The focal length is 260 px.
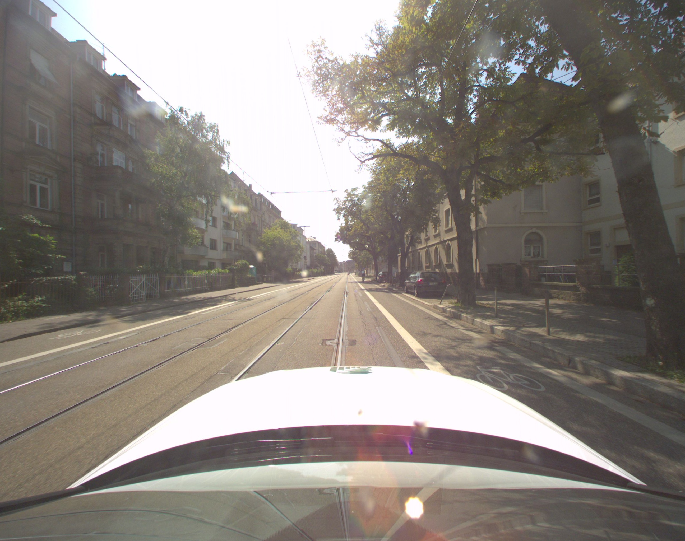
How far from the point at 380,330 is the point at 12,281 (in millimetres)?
12330

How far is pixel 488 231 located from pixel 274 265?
31.9 m

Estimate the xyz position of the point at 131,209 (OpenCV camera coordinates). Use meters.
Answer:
(-17.55, -4.75, 20.87)

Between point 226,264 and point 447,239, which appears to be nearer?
point 447,239

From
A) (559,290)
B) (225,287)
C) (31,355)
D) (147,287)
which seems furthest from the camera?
(225,287)

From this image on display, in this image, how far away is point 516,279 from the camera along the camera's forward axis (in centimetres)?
1421

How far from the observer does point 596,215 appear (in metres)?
15.2

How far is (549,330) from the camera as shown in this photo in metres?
5.54

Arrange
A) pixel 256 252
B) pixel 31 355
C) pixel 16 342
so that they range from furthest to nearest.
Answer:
pixel 256 252 > pixel 16 342 > pixel 31 355

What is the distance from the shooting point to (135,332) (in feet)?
22.2

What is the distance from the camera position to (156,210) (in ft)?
64.9

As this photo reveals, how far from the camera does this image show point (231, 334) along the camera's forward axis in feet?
20.8

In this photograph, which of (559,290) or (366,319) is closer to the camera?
(366,319)

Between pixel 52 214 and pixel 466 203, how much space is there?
2232 centimetres

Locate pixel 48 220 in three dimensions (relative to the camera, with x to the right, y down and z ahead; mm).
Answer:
(-17250, -2742, 14788)

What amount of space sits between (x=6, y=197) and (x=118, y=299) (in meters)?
6.14

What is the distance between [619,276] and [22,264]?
71.4 feet

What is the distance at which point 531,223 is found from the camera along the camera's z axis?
16.0 metres

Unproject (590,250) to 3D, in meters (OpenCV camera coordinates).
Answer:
(14.98, -1.16, 15.80)

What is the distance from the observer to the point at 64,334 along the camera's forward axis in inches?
277

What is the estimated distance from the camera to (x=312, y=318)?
27.3 feet

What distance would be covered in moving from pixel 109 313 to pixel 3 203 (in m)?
9.67

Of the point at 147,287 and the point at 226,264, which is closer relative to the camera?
the point at 147,287
